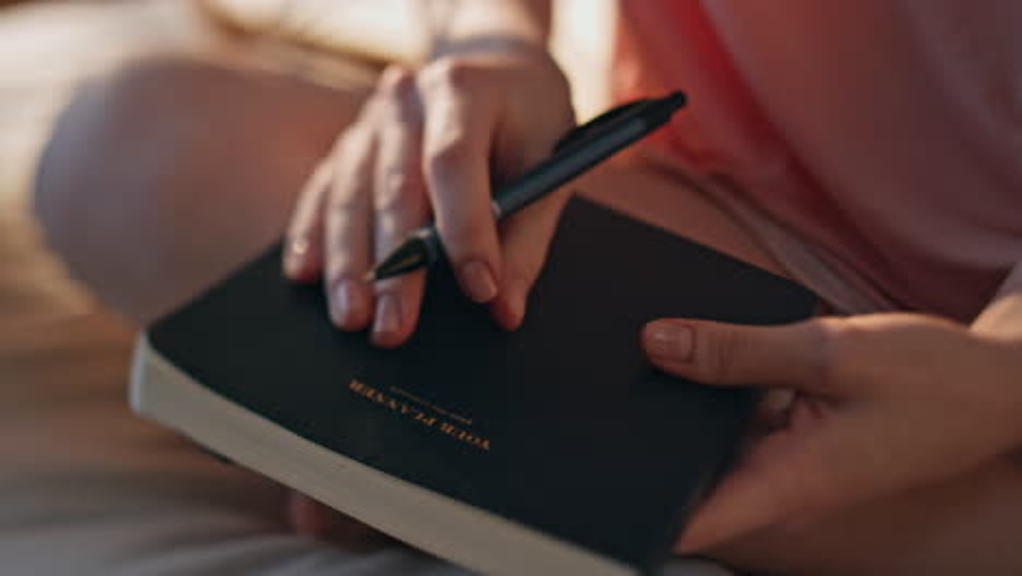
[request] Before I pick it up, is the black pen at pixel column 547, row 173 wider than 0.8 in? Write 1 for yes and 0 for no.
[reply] 0
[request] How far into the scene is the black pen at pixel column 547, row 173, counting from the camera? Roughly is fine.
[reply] Roughly 51 cm.
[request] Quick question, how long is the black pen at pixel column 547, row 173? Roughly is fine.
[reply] Roughly 13 cm.
